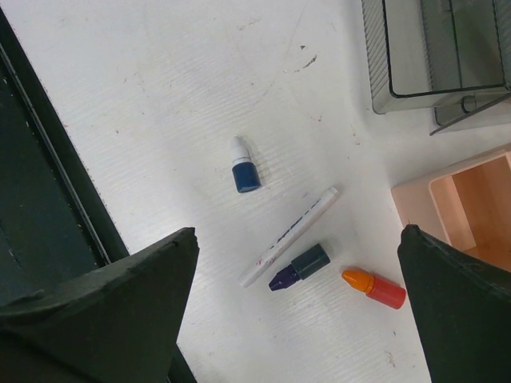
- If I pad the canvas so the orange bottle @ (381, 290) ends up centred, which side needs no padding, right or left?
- left
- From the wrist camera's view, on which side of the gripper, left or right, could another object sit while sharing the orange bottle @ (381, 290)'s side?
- right
